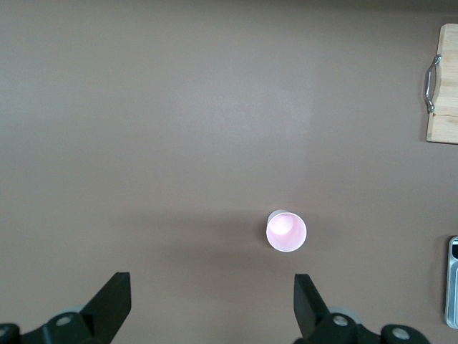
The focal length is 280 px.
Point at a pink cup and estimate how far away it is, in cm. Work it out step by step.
Position in the image: (287, 229)
Edges: (267, 225), (305, 238)
Apparent size = √((305 − 267)² + (238 − 225)²) = 40 px
Actual size ≈ 8.7 cm
Distance from the camera = focal length × actual size ÷ apparent size = 280 × 8.7 ÷ 40 = 60.9 cm
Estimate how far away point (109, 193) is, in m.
0.612
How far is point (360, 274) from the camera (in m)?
0.616
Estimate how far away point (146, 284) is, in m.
0.629
